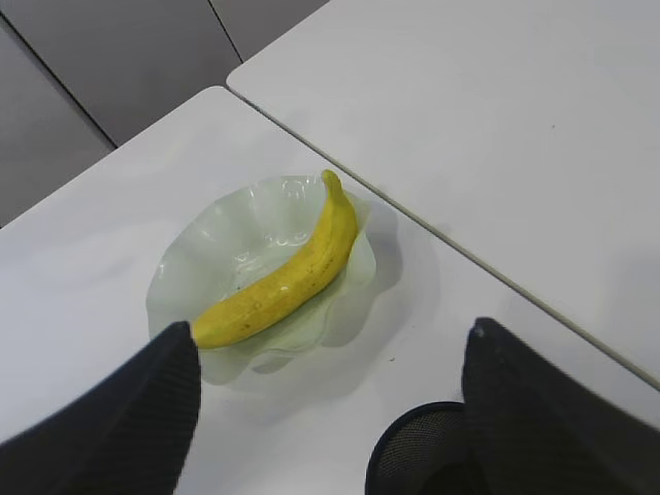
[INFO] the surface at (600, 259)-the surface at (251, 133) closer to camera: the surface at (600, 259)
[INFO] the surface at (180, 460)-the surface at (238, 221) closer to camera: the surface at (180, 460)
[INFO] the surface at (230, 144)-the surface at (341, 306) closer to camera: the surface at (341, 306)
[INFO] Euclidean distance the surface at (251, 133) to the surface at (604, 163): 0.441 meters
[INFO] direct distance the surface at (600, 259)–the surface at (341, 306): 0.218 meters
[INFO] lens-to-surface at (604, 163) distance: 0.466 meters
